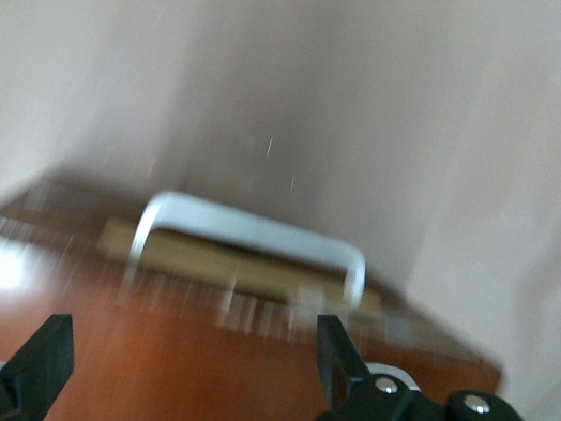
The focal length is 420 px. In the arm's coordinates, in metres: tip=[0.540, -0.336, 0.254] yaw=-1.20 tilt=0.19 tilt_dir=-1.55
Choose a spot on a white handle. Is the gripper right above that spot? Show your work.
White handle: pixel (245, 237)
Going straight down, the gripper lands at: (176, 243)
Gap right in the image: about 0.049 m
Gap up in the image: about -0.005 m
Image right, in the arm's axes = (cos(yaw), sin(yaw)) = (cos(-1.20), sin(-1.20)) = (0.362, -0.932)
Image up, in the arm's axes = (-sin(yaw), cos(yaw)) = (0.932, 0.362)
Move = gap right * image right + gap up * image up = 0.049 * (0.362, -0.932) + (-0.005) * (0.932, 0.362) = (0.013, -0.047) m
Target = tip + move = (0.540, -0.336) + (0.013, -0.047) = (0.553, -0.383) m
Distance to move = sqrt(0.013^2 + (-0.047)^2) = 0.049 m
Lined up (within 0.02 m)? 0.049 >= 0.02, so no
